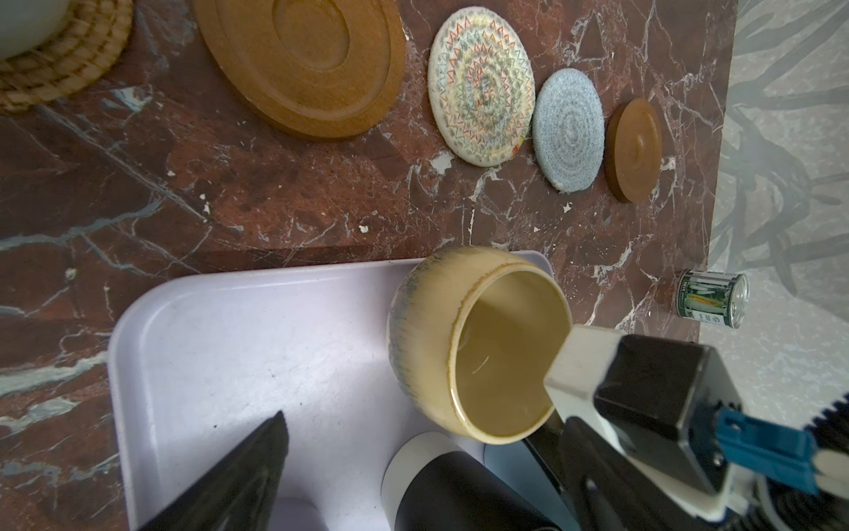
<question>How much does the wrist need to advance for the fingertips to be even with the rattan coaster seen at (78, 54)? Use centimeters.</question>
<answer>8.5 cm in the pointing direction.</answer>
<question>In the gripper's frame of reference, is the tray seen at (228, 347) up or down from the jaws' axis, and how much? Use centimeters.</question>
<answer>The TCP, moving up or down in the gripper's frame to center on the tray seen at (228, 347), needs to go 2.4 cm down.</answer>
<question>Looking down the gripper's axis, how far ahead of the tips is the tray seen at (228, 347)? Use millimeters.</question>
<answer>That'd be 64 mm.</answer>
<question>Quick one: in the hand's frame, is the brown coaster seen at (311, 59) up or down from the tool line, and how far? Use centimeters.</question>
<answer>For the arm to point straight at the brown coaster seen at (311, 59), its up/down shift in the gripper's frame is 10.9 cm up.</answer>
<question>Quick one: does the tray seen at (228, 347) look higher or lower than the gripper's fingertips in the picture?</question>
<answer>In the picture, the tray seen at (228, 347) appears higher than the gripper's fingertips.</answer>
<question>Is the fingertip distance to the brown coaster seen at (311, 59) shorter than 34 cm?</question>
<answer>Yes</answer>
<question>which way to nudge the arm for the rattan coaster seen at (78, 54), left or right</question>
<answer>Left.</answer>
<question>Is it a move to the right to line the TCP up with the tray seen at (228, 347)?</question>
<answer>No</answer>
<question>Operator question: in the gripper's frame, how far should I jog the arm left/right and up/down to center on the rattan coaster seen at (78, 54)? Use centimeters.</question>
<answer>Move the gripper 14.3 cm left and 10.5 cm up.</answer>
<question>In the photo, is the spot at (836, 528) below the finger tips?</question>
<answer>Yes.</answer>
